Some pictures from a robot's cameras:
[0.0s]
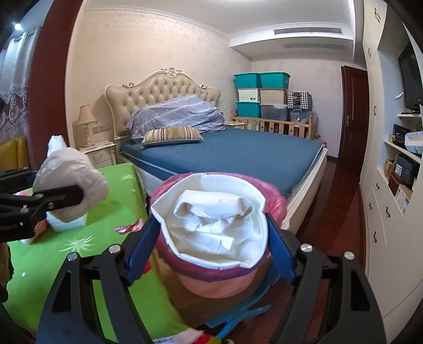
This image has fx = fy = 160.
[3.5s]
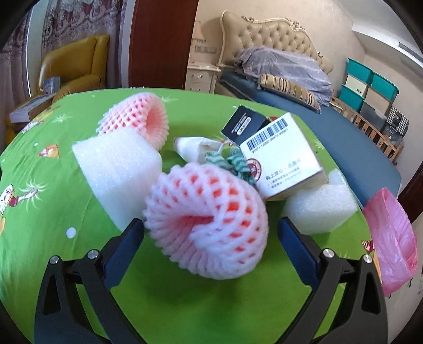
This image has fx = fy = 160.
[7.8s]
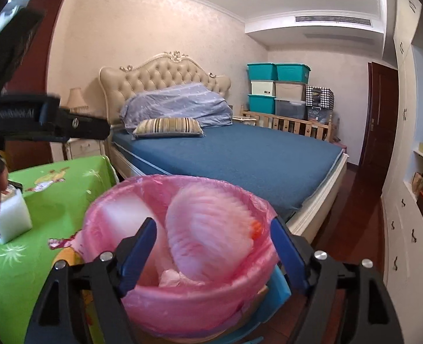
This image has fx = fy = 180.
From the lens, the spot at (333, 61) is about 245 centimeters away.
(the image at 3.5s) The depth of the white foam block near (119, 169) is 9 centimeters.
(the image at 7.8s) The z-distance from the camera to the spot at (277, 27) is 234 centimeters.
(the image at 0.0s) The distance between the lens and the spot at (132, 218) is 27 centimeters.
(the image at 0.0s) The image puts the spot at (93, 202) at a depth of 13 centimeters.
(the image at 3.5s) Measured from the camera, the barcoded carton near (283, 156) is 11 centimeters away.
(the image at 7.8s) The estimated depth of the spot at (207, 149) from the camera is 106 centimeters.
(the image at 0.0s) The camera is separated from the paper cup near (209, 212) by 10 centimeters.
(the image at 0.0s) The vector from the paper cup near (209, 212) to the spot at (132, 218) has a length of 23 centimeters.
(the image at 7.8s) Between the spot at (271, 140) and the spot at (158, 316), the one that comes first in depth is the spot at (158, 316).
